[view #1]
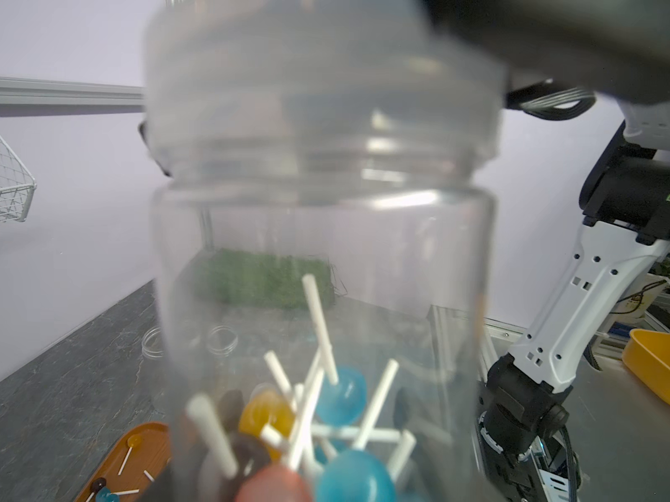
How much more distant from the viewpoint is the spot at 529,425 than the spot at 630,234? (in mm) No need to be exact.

83 millimeters

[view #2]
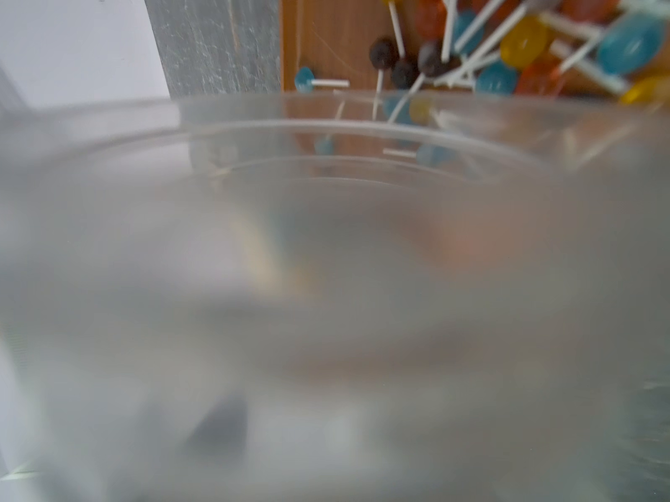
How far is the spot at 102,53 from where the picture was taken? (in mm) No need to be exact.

357 millimeters

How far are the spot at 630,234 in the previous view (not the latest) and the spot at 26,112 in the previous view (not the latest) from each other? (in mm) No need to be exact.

786 millimeters

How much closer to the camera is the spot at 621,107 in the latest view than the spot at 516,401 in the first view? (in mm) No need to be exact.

274 millimeters

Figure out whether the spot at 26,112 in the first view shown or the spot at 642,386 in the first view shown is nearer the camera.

the spot at 26,112 in the first view shown

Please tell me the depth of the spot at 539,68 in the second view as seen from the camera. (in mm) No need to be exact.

112 millimeters

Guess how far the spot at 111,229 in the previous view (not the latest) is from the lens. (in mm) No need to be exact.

563 millimeters

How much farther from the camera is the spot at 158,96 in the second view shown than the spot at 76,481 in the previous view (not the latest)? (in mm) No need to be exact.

118 millimeters

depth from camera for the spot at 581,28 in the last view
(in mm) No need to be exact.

101 millimeters

